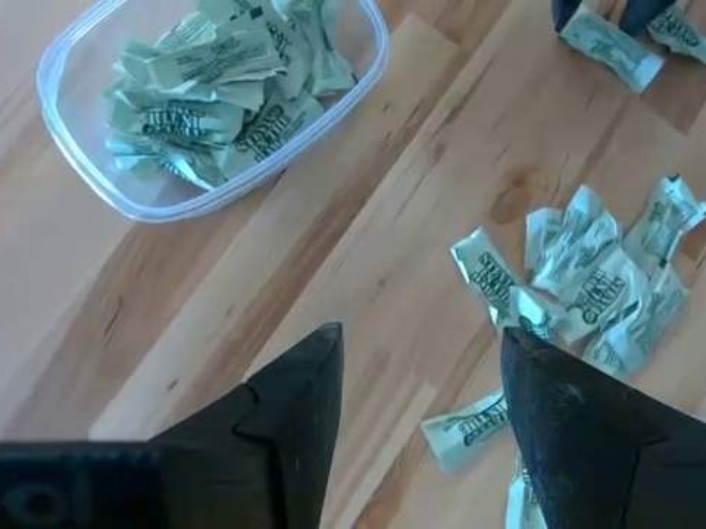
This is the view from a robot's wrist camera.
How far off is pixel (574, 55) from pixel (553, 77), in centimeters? Looks like 2.0cm.
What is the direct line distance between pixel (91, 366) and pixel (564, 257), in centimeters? roughly 24.7cm
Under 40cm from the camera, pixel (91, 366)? Yes.
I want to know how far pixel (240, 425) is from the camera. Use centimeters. Roughly 6.4cm.
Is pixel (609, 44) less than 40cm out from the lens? Yes.
